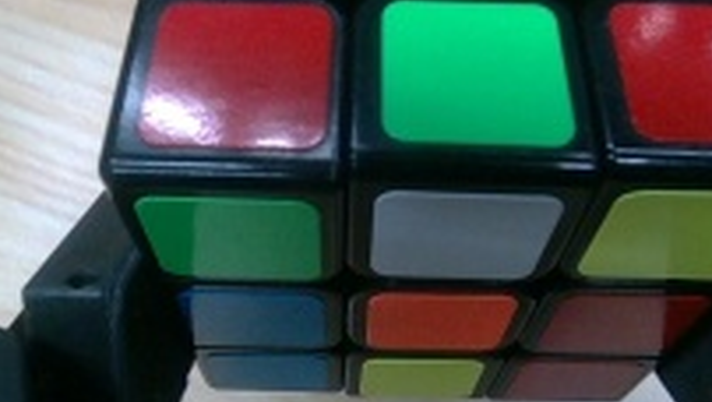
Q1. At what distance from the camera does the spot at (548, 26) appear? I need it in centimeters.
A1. 6.5 centimeters.

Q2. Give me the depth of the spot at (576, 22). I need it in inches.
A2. 2.6 inches.

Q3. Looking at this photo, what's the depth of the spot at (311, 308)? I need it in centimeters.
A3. 7.9 centimeters.

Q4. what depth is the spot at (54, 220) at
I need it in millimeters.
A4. 181 millimeters.

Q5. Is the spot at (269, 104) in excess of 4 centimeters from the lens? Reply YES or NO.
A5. YES.

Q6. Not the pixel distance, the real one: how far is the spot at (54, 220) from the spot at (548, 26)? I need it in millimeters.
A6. 147 millimeters.

